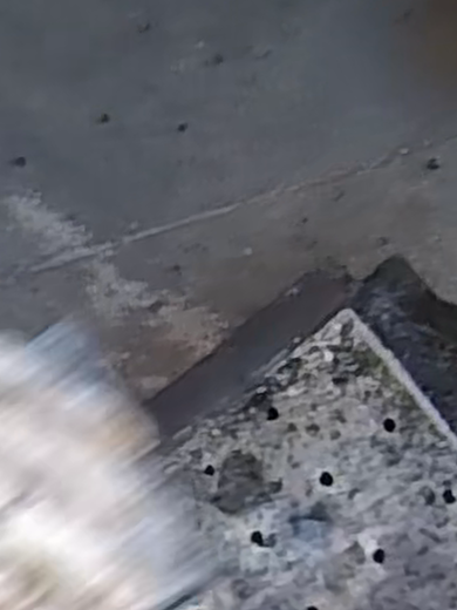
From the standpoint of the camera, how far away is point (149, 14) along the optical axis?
574 millimetres

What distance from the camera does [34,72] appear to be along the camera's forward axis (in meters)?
0.572

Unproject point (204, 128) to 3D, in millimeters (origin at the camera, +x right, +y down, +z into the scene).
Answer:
(-15, -111, 572)

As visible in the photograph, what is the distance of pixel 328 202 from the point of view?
22.44 inches

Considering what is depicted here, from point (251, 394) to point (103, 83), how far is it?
0.749ft

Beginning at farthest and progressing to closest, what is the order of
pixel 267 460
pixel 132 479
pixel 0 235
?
pixel 0 235, pixel 267 460, pixel 132 479

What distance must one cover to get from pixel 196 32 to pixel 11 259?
0.185m

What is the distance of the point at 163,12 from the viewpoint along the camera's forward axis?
0.575 m

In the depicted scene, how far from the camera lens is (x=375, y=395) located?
1.521 ft

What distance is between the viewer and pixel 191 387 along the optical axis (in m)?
0.382

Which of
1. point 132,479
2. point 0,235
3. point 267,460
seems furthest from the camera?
point 0,235

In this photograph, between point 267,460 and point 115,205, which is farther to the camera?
point 115,205

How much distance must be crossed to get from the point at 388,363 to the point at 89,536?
7.28 inches

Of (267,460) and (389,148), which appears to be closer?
(267,460)

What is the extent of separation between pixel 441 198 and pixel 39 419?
12.71 inches

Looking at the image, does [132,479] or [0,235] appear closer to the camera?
[132,479]

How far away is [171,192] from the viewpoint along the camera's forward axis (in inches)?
22.42

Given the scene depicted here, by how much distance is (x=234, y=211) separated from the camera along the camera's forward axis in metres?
0.570

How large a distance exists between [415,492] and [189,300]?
17.5 centimetres

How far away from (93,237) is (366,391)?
0.198m

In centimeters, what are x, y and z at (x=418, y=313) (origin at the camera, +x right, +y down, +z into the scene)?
(7.6, 0.2, 37.8)

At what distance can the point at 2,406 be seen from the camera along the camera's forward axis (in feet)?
1.101

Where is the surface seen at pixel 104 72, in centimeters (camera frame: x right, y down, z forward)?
(-7.9, -14.8, 56.9)
